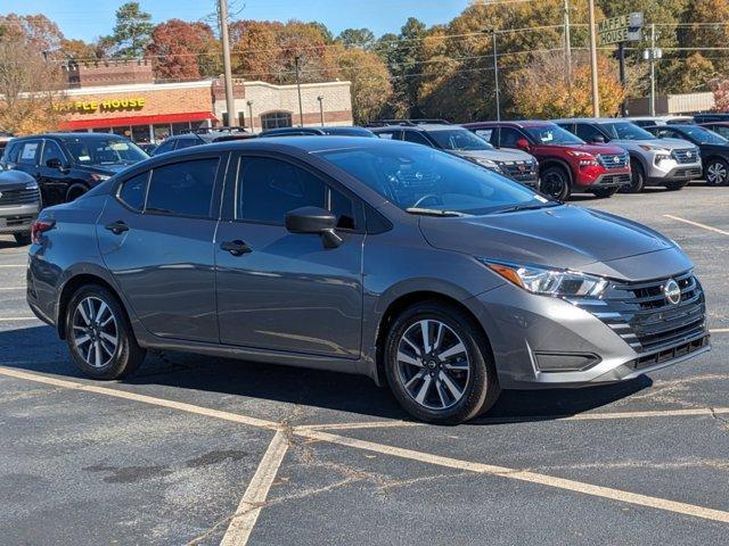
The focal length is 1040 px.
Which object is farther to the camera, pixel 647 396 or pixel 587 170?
pixel 587 170

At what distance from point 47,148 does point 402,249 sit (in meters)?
16.0

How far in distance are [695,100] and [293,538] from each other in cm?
7084

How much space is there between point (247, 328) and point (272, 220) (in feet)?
2.34

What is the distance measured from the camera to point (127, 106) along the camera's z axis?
69875 mm

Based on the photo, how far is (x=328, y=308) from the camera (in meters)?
6.27

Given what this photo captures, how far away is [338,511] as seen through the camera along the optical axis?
189 inches

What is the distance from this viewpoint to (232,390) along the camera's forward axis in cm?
725

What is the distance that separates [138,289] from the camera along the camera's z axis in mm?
7230

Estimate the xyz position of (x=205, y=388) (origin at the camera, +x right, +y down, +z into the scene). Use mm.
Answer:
(-1125, 818, 7363)

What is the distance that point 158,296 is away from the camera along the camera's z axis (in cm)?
712

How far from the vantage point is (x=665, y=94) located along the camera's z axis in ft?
237

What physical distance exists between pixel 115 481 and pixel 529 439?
2.22 metres

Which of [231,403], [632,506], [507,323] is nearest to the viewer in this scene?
[632,506]

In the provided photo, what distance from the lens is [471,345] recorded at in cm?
579

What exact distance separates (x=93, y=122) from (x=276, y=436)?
6629 centimetres

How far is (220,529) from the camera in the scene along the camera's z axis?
4.66 m

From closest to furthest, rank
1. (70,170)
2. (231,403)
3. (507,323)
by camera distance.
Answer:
(507,323), (231,403), (70,170)

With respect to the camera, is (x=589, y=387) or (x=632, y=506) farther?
(x=589, y=387)

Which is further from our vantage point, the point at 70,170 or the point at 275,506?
the point at 70,170

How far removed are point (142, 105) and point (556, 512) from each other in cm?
6844

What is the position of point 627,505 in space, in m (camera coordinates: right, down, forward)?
(1.18, 1.04, 4.66)

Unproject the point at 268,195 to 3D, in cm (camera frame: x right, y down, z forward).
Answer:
(-63, -51, 677)
